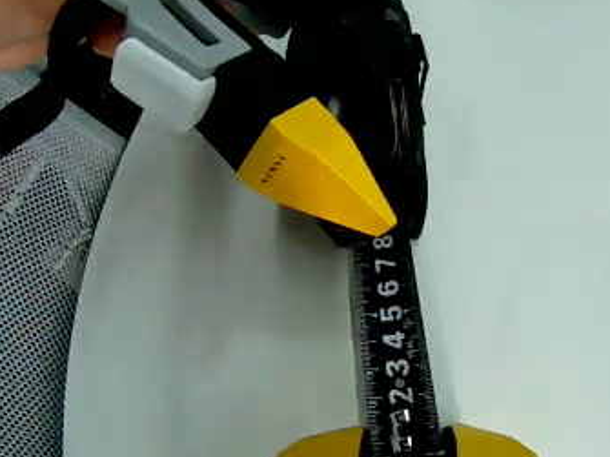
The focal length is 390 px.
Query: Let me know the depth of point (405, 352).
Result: It's roughly 114 mm from the lens.
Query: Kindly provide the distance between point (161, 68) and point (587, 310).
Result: 170 mm
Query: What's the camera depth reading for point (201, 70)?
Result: About 100 mm from the camera.
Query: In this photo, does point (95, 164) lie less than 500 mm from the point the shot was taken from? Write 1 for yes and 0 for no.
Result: 1
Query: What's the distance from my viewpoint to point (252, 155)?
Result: Point (252, 155) sits about 114 mm away.
